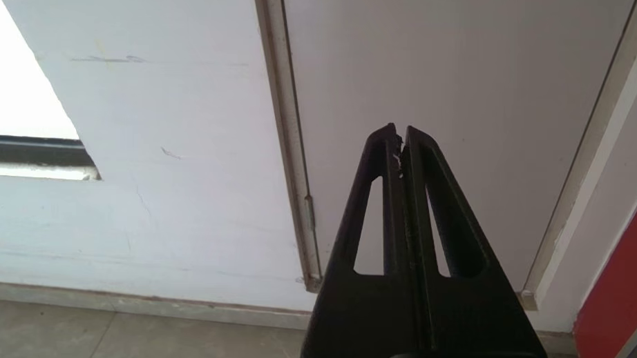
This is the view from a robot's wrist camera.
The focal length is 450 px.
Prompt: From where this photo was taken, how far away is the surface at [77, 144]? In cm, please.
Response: 101.0 cm.

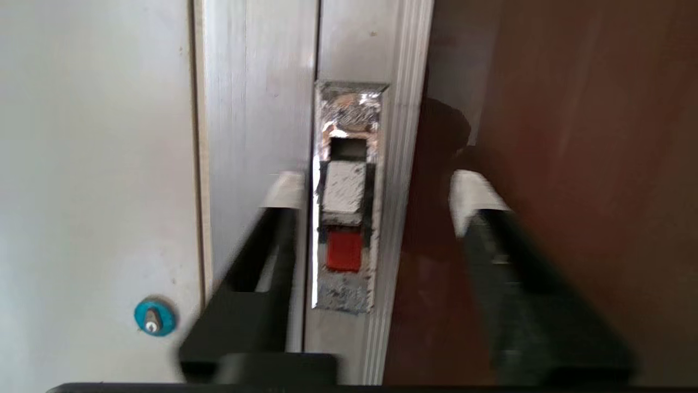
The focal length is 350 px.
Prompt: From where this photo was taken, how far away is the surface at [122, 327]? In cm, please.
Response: 41.9 cm.

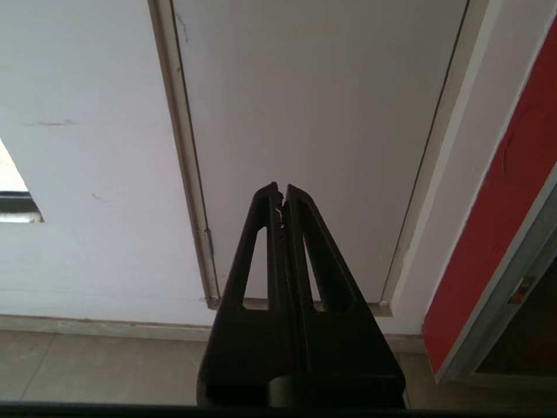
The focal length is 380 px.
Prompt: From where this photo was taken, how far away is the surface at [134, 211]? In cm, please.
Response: 92.1 cm.

